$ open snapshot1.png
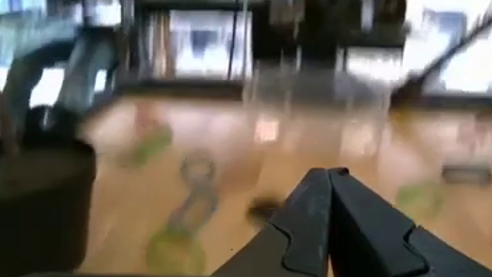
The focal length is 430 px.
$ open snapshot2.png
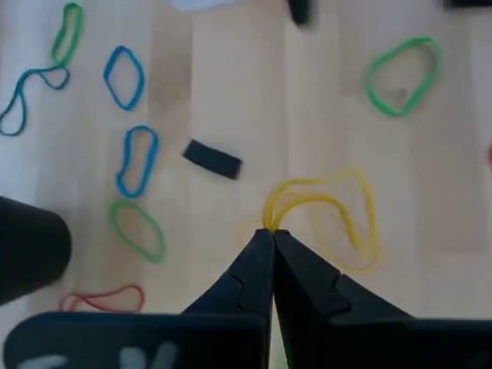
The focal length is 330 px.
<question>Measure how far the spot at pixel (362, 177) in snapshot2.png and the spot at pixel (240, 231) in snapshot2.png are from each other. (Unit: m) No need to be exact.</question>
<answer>About 0.11 metres.</answer>
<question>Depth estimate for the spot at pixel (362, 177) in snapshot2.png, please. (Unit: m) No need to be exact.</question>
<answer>0.27 metres, roughly.</answer>
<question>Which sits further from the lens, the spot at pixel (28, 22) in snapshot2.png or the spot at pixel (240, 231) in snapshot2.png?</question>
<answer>The spot at pixel (28, 22) in snapshot2.png.</answer>
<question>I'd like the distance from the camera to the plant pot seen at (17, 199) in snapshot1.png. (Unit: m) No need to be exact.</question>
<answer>Looks like 0.31 metres.</answer>
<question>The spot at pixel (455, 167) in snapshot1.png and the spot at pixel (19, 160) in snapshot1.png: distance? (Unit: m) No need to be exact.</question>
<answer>I get 0.48 metres.</answer>
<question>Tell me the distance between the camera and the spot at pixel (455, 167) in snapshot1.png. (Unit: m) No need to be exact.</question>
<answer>It's 0.53 metres away.</answer>
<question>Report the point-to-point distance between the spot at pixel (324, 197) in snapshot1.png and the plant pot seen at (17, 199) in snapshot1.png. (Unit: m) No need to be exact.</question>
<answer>Straight line: 0.29 metres.</answer>
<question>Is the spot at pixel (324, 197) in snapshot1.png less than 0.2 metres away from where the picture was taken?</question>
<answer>yes</answer>
